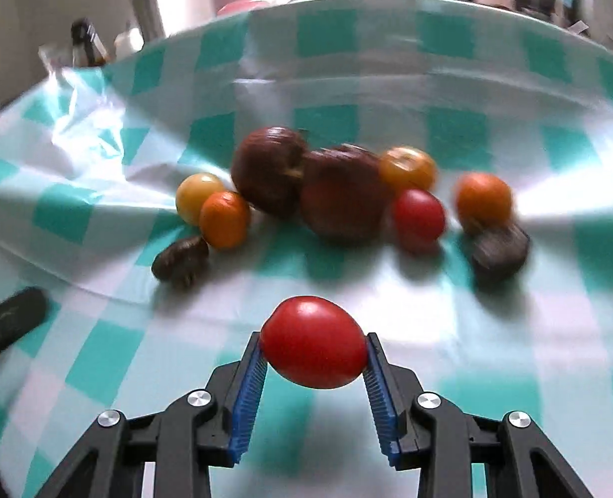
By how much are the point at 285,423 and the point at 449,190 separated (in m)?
0.19

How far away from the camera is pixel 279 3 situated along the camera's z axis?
0.783 ft

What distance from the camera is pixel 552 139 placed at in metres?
0.19

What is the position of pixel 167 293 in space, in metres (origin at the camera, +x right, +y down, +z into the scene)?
(-0.095, 0.029, 0.192)

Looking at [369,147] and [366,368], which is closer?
[366,368]

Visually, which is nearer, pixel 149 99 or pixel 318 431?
pixel 318 431

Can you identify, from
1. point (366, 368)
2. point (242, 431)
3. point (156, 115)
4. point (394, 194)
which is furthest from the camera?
point (156, 115)

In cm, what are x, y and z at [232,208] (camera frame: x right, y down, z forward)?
(-4.8, -2.7, 19.3)

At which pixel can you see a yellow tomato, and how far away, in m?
(197,195), 0.216 m

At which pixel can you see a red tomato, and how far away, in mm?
(313, 342), 98 mm

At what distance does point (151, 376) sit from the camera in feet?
0.48

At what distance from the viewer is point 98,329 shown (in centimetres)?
17.5

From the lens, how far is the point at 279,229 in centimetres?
22.3

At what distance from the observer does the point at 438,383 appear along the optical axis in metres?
0.12

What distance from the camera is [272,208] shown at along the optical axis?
20.3 centimetres

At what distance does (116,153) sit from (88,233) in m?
0.10

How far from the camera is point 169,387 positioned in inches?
5.52

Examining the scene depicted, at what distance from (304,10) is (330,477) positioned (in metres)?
0.35

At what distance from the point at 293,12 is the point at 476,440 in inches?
13.39
